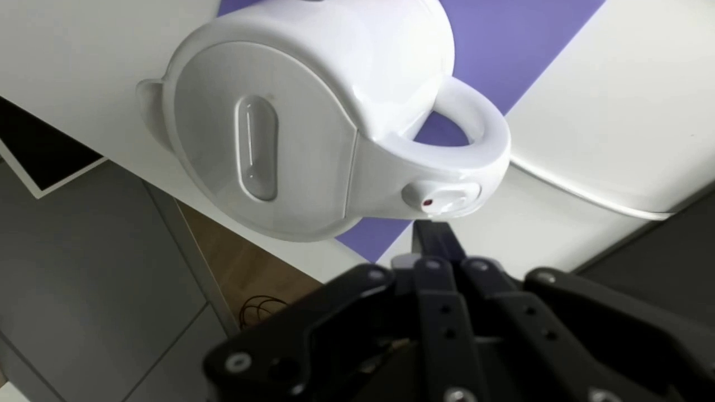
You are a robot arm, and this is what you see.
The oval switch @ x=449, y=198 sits 20 centimeters from the camera.
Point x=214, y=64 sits 19 centimeters from the camera.
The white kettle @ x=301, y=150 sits 20 centimeters from the camera.
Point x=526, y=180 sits 36 centimeters from the camera.
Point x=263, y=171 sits 21 centimeters from the camera.
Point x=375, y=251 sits 47 centimeters from the camera.
